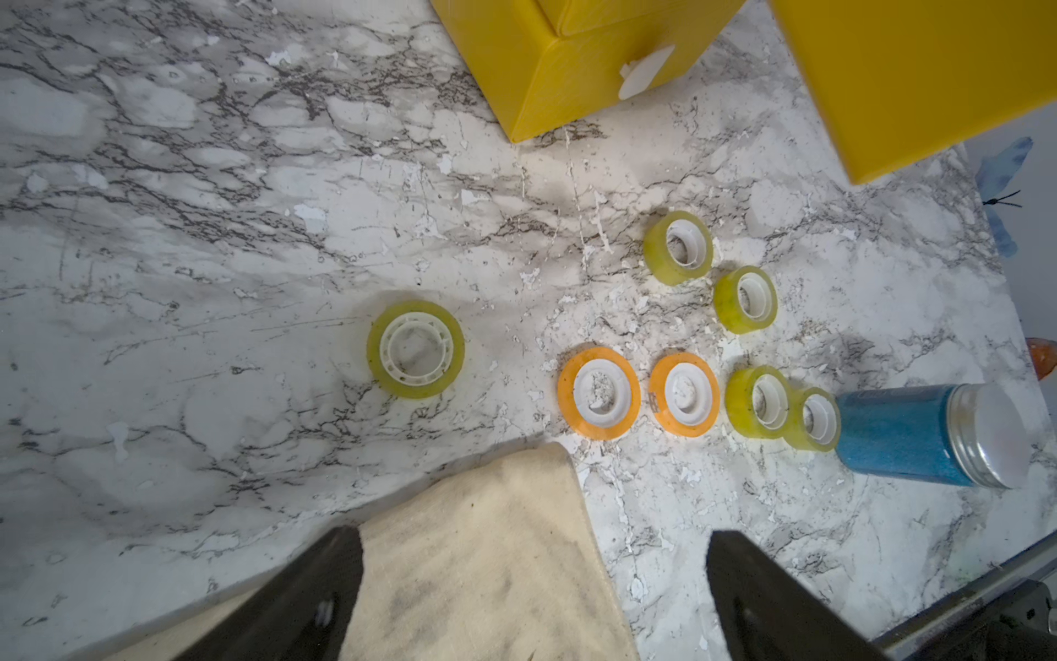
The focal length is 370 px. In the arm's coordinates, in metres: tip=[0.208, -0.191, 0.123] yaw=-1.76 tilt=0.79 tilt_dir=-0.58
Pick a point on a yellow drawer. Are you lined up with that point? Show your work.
Yellow drawer: at (548, 79)
Where the gripper would land, going straight down: (461, 492)
Offset right in the image ~ 0.029 m
Offset up in the image ~ 0.204 m
Image right, in the arm's axes = (cos(yaw), sin(yaw)) = (cos(-1.76), sin(-1.76)) = (-0.188, -0.982)
Image up, in the arm's axes = (-sin(yaw), cos(yaw)) = (0.982, -0.188)
Move = offset right * image right + offset up * image up = 0.029 * (-0.188, -0.982) + 0.204 * (0.982, -0.188) = (0.195, -0.067) m
Target = tip + move = (0.208, -0.191) + (0.195, -0.067) = (0.403, -0.258) m
Distance to move = sqrt(0.195**2 + (-0.067)**2) = 0.206 m
Lined up (within 0.02 m)? 0.206 >= 0.02, so no
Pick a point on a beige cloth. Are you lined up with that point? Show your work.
Beige cloth: at (486, 579)
Where the gripper would land, going straight down: (461, 492)
Offset right in the image ~ 0.016 m
Offset up in the image ~ -0.042 m
Image right, in the arm's axes = (cos(yaw), sin(yaw)) = (cos(-1.76), sin(-1.76)) = (-0.188, -0.982)
Image up, in the arm's axes = (-sin(yaw), cos(yaw)) = (0.982, -0.188)
Move = offset right * image right + offset up * image up = 0.016 * (-0.188, -0.982) + (-0.042) * (0.982, -0.188) = (-0.044, -0.008) m
Target = tip + move = (0.208, -0.191) + (-0.044, -0.008) = (0.164, -0.199) m
Distance to move = sqrt((-0.044)**2 + (-0.008)**2) = 0.045 m
Lined up (within 0.02 m)? 0.045 >= 0.02, so no
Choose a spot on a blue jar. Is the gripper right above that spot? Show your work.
Blue jar: at (948, 434)
Where the gripper would land, going straight down: (461, 492)
Offset right in the image ~ 0.298 m
Offset up in the image ~ 0.025 m
Image right, in the arm's axes = (cos(yaw), sin(yaw)) = (cos(-1.76), sin(-1.76)) = (-0.188, -0.982)
Image up, in the arm's axes = (-sin(yaw), cos(yaw)) = (0.982, -0.188)
Move = offset right * image right + offset up * image up = 0.298 * (-0.188, -0.982) + 0.025 * (0.982, -0.188) = (-0.031, -0.297) m
Target = tip + move = (0.208, -0.191) + (-0.031, -0.297) = (0.177, -0.488) m
Distance to move = sqrt((-0.031)**2 + (-0.297)**2) = 0.299 m
Lined up (within 0.02 m)? 0.299 >= 0.02, so no
